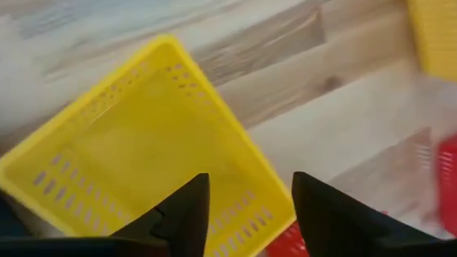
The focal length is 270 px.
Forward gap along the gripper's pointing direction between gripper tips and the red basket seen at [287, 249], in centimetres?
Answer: 10.3
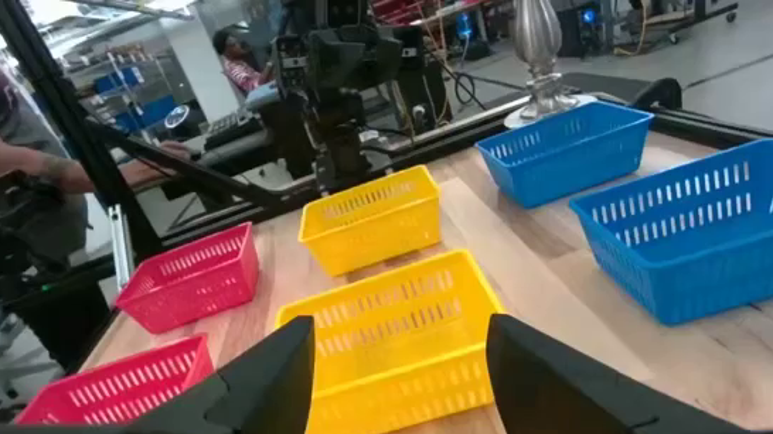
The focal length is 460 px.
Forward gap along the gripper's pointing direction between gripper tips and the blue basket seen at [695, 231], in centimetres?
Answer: 25.0
